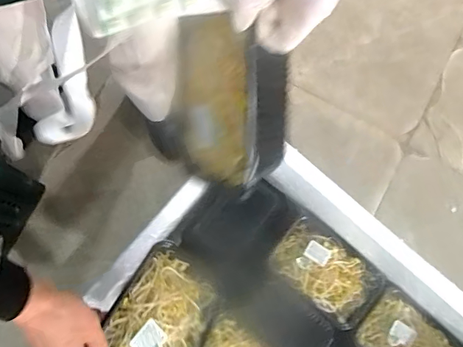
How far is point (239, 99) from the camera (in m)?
0.385
